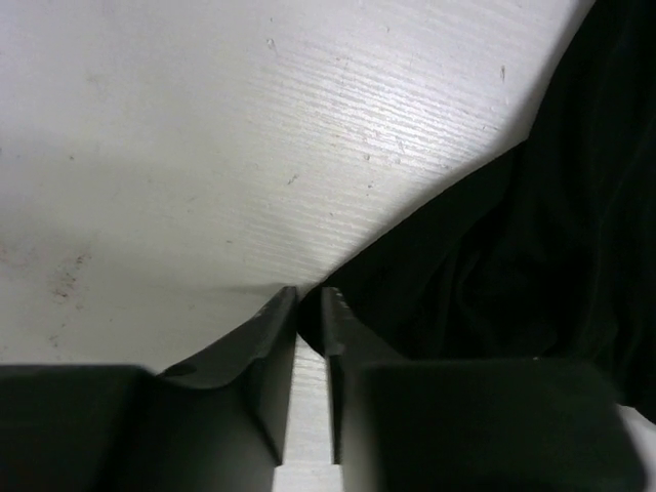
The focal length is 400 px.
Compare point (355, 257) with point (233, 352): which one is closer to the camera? point (233, 352)
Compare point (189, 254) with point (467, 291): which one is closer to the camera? point (189, 254)
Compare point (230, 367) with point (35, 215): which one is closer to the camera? point (230, 367)
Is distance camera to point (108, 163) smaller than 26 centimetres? yes
